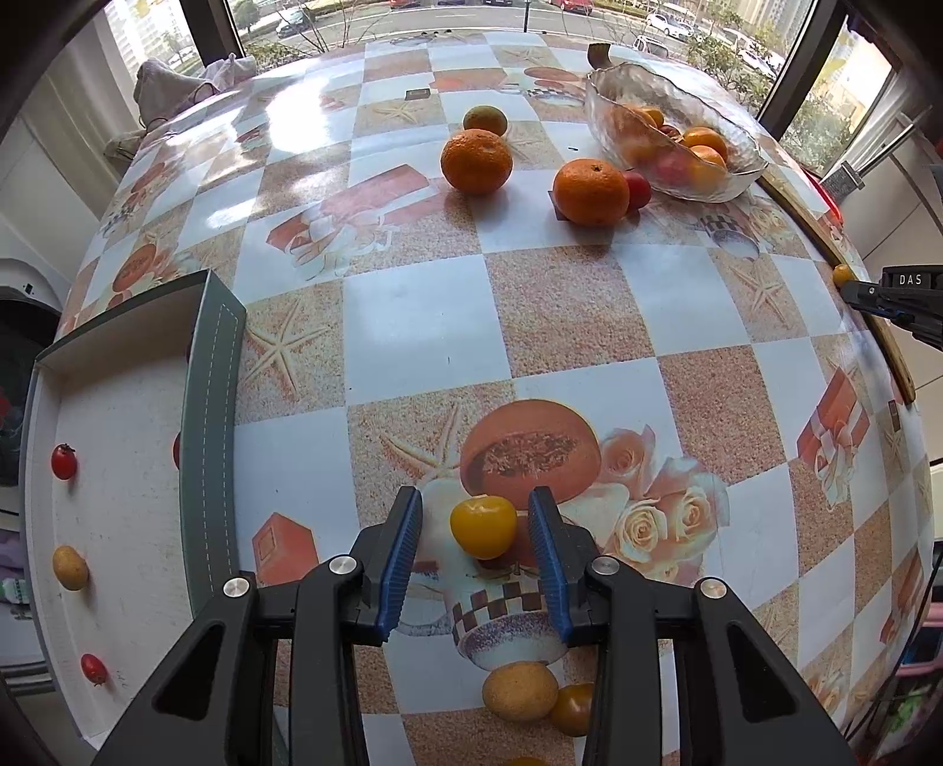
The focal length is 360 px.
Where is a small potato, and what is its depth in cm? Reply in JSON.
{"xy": [518, 692], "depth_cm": 9.0}
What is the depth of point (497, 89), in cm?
21.6
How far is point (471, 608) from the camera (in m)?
0.116
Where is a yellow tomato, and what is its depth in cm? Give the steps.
Position in the image: (482, 522)
Endpoints: (450, 527), (517, 527)
Apparent size = 517 - 450 = 67 px
True size: about 2.1 cm
Distance from the camera = focal length * true size / apparent size = 360 * 2.1 / 67 = 11.3 cm
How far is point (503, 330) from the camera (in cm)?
14.8
